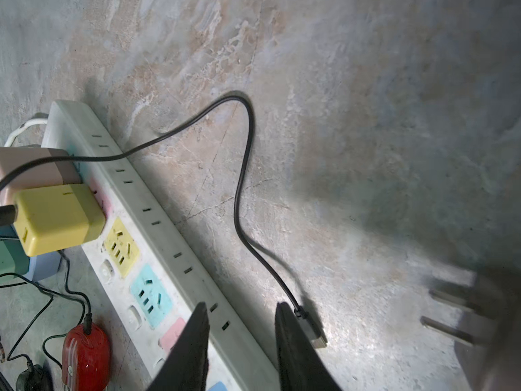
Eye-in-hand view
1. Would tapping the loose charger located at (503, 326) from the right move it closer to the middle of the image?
yes
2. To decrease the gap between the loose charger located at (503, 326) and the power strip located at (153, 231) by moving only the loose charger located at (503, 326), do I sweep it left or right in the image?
left
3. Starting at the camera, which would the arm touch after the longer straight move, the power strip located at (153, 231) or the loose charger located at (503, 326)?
the power strip
